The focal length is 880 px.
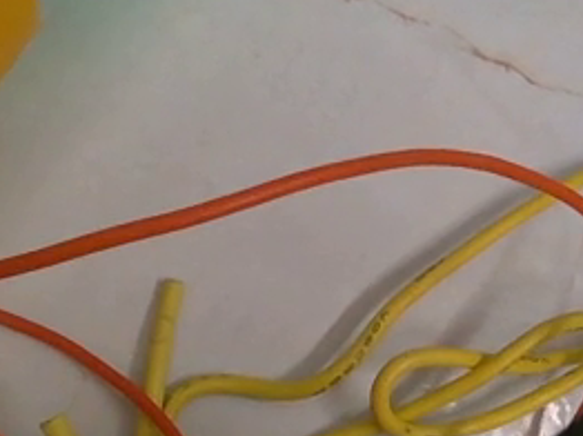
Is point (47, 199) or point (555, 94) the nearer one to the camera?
point (47, 199)

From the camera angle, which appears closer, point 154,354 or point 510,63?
point 154,354

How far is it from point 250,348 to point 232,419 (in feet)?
0.035

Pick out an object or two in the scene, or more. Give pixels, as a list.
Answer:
- yellow cable [512, 361]
- orange cable [292, 183]

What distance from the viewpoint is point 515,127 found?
5.89 inches

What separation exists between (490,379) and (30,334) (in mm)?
69

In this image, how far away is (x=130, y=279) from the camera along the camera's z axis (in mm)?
128

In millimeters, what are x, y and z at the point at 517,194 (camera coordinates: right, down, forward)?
(38, -4, 146)

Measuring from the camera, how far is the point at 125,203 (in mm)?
130

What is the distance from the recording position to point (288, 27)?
14.4 centimetres

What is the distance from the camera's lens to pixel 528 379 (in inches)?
5.40

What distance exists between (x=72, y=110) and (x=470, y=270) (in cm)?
6.7

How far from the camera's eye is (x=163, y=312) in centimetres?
12.7

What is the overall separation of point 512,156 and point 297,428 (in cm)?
5.9

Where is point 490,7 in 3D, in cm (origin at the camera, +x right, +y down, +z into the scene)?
(3.6, -3.8, 15.5)

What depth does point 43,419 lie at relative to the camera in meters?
0.120

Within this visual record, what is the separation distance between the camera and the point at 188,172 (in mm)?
134
